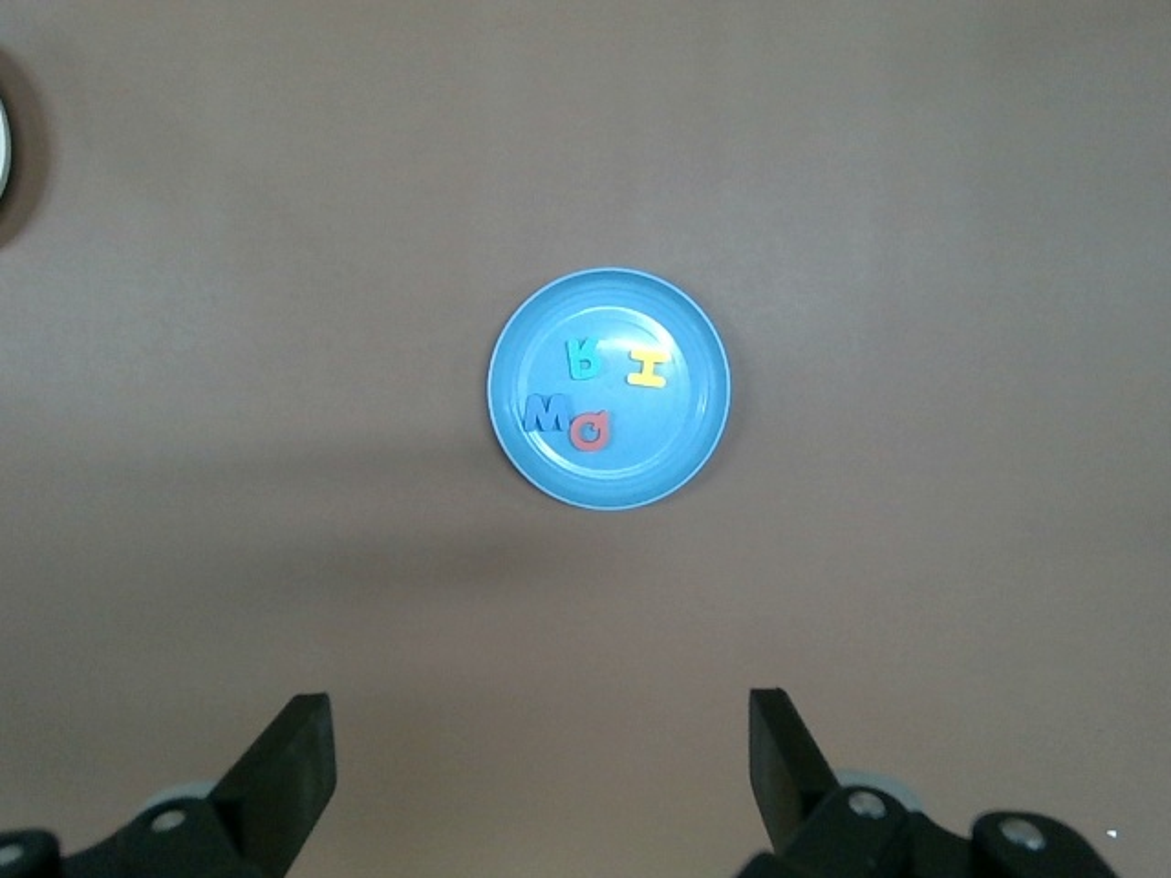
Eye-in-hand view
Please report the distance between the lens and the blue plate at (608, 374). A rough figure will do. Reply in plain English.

It's 60 centimetres away.

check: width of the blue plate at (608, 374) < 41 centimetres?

Yes

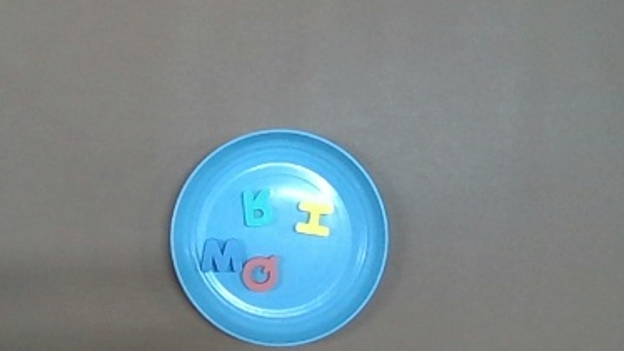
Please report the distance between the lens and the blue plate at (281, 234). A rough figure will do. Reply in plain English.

It's 61 centimetres away.

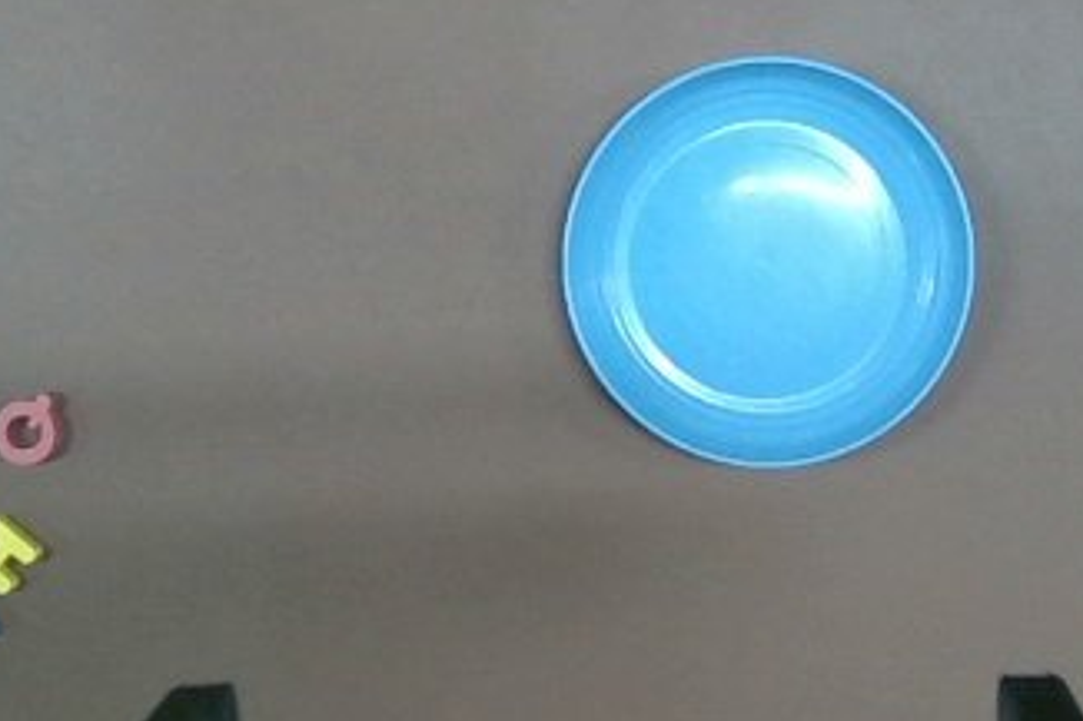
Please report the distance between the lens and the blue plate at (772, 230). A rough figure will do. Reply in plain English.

It's 64 centimetres away.

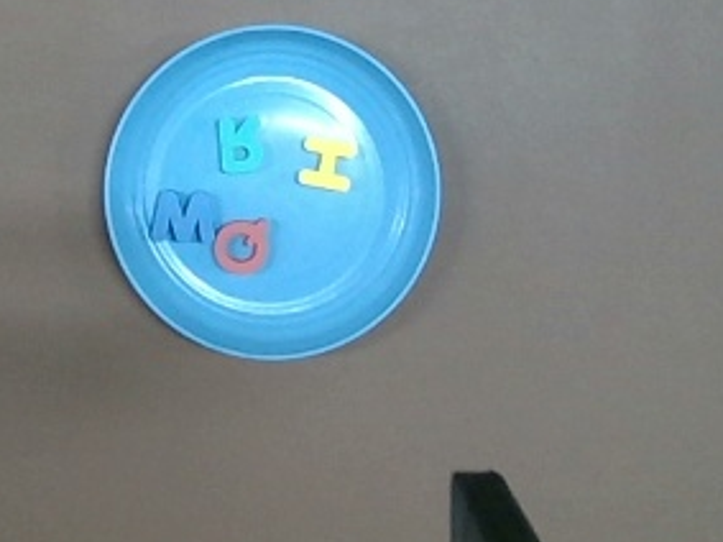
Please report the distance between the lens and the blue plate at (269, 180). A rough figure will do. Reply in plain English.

It's 60 centimetres away.

